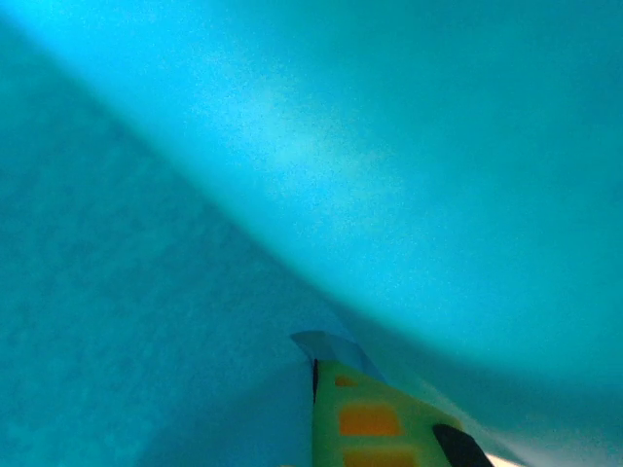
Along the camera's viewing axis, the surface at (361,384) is 0.077m out.
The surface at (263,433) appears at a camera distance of 0.063m.
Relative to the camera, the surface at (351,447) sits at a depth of 0.058m.
